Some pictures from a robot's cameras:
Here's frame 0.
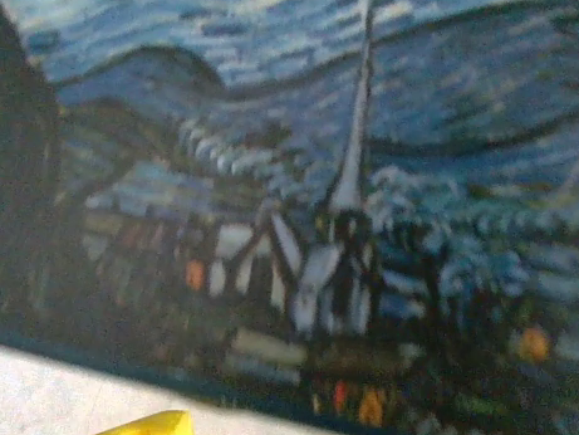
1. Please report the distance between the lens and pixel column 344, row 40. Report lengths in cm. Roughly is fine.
In this image, the depth of pixel column 344, row 40 is roughly 5 centimetres.
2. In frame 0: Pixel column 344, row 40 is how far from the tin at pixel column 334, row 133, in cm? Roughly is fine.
The distance from the tin at pixel column 334, row 133 to pixel column 344, row 40 is 1 centimetre.
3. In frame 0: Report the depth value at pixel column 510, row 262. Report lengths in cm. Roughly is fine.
Relative to the camera, pixel column 510, row 262 sits at a depth of 5 centimetres.
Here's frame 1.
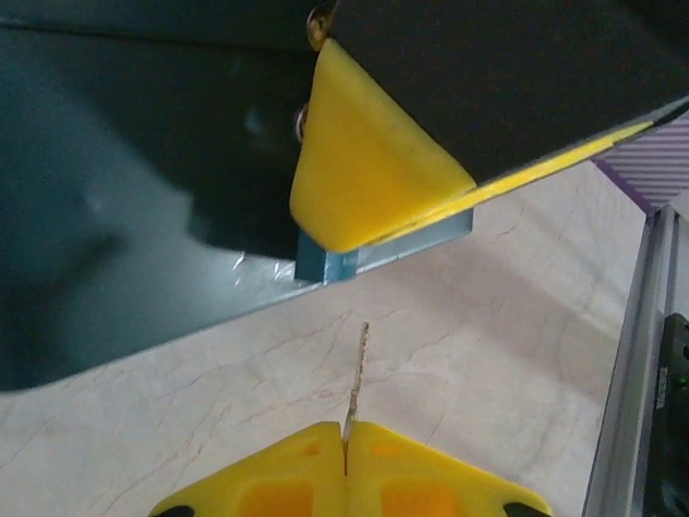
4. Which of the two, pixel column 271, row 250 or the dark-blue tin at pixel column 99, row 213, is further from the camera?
Depth comparison of pixel column 271, row 250 and the dark-blue tin at pixel column 99, row 213: the farther is pixel column 271, row 250.
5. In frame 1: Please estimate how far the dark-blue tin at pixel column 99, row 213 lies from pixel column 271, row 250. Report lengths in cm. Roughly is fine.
Taking depth into account, the dark-blue tin at pixel column 99, row 213 and pixel column 271, row 250 are 4 centimetres apart.
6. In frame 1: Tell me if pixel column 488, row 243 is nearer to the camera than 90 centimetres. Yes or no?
yes
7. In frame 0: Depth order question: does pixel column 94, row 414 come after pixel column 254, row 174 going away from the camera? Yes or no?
yes
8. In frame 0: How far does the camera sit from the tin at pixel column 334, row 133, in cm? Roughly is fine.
The photo places the tin at pixel column 334, row 133 at a depth of 5 centimetres.
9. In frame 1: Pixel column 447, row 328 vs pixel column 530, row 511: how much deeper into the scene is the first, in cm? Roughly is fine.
The depth of pixel column 447, row 328 exceeds that of pixel column 530, row 511 by 22 centimetres.
